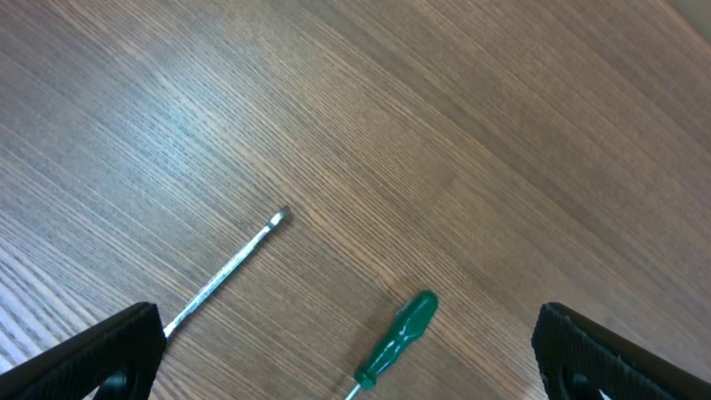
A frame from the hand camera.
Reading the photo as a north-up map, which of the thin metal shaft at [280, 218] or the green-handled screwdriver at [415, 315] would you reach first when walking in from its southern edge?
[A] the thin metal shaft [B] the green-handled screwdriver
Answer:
B
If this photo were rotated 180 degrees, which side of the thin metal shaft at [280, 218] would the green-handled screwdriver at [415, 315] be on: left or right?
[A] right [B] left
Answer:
B
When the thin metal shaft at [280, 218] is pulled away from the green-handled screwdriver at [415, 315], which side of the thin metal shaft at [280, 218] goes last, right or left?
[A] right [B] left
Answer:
A
